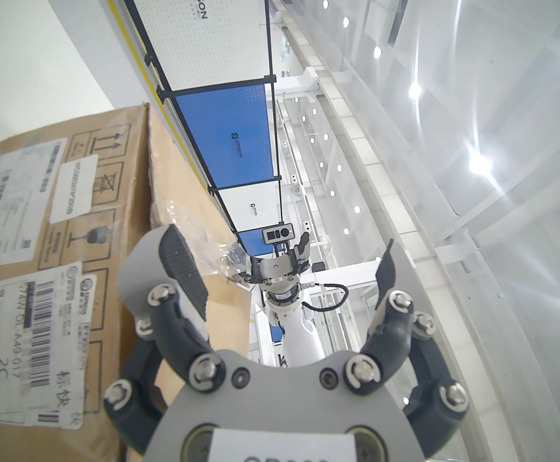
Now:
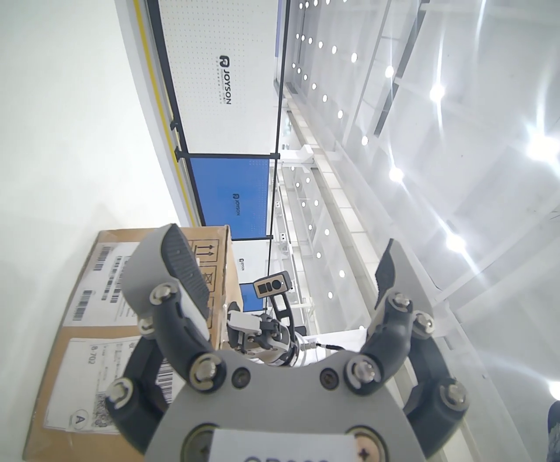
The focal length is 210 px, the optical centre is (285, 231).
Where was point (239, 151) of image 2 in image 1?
[229, 79]
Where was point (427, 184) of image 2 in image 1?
[451, 99]
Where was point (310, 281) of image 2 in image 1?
[325, 221]
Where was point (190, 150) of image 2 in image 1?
[173, 87]
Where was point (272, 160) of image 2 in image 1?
[268, 86]
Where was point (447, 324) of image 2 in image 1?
[464, 249]
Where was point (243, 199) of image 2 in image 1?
[243, 139]
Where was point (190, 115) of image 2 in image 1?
[164, 42]
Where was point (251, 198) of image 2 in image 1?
[252, 136]
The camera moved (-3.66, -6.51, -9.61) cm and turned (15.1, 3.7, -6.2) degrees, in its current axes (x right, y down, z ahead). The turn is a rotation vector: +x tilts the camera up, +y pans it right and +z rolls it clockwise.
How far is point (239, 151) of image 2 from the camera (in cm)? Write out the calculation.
In image 1: (229, 79)
Lens distortion: small
Without the rotation = (229, 79) rotated by (-15.1, -3.7, 6.2) degrees = (235, 145)
Parallax in y = 145 − 151 = -6 px, too small to triangulate
Depth by eye ≈ 238.6 cm
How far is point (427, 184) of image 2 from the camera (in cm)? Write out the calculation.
In image 1: (451, 99)
Lens distortion: too large to triangulate
Depth by eye ≈ 428.5 cm
